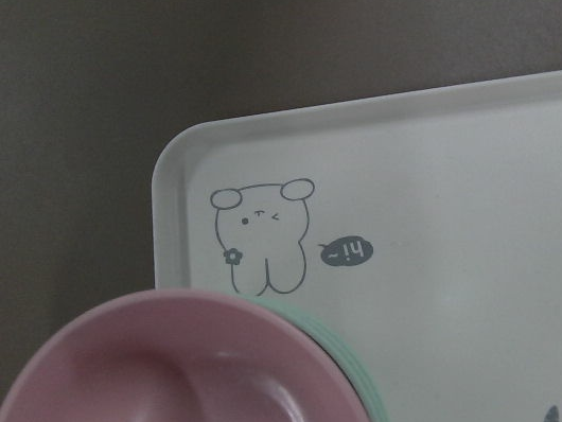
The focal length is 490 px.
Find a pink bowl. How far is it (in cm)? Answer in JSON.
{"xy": [180, 408], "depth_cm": 22.1}
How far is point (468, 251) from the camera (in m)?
0.256
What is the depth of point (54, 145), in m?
0.299
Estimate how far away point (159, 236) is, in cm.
27.2
